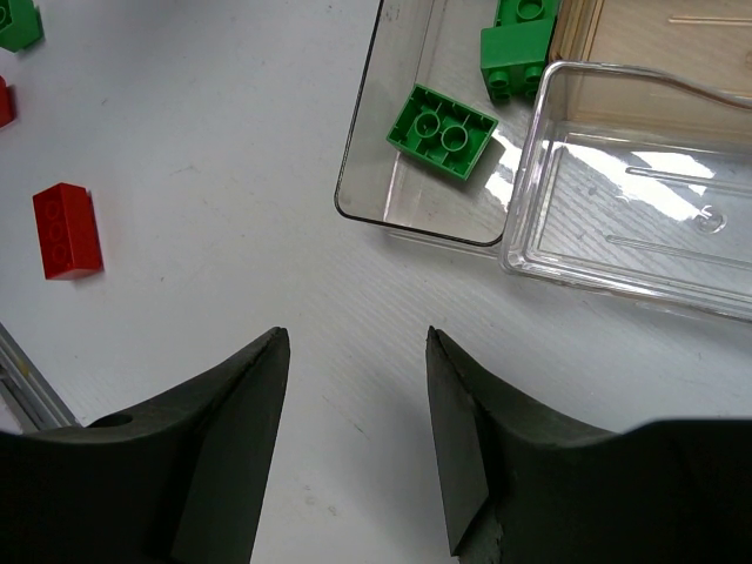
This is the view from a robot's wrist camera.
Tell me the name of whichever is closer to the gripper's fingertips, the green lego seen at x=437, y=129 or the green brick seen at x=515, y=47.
green lego
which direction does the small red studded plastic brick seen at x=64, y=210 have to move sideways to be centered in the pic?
right
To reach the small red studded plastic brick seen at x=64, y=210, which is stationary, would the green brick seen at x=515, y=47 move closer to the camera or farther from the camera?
farther
